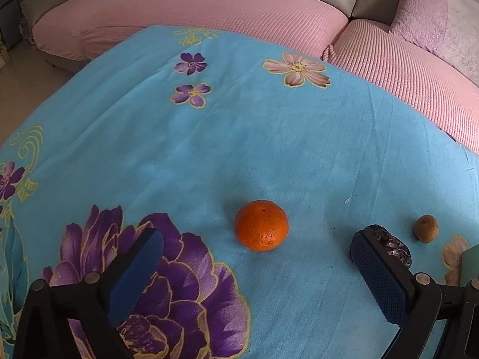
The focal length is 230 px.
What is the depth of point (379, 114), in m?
0.240
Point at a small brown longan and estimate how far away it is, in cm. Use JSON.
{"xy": [426, 228], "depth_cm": 14.7}
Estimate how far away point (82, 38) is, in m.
0.498
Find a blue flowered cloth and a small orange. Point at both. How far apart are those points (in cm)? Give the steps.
Blue flowered cloth: at (180, 127), depth ≈ 19.6 cm
Small orange: at (260, 223), depth ≈ 13.4 cm
Gap in the image plane ≈ 9.9 cm
Depth gap = 19.6 - 13.4 = 6.2 cm
Distance = sqrt(gap in the image plane^2 + depth gap^2) = sqrt(9.9^2 + 6.2^2) = 11.7 cm
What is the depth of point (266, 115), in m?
0.216
